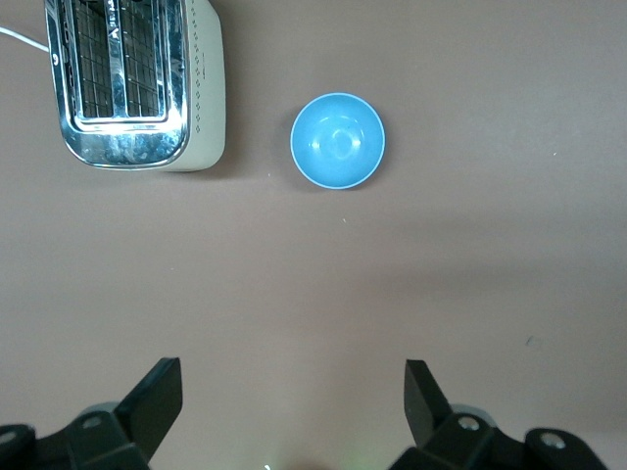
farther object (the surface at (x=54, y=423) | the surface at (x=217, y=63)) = The surface at (x=54, y=423)
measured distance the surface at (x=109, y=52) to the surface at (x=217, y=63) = 142 millimetres
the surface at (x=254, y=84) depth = 586 millimetres
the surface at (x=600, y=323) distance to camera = 628 millimetres
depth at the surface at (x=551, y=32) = 559 millimetres
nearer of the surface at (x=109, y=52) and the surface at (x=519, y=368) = The surface at (x=109, y=52)
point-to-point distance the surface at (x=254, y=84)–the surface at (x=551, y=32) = 451 millimetres
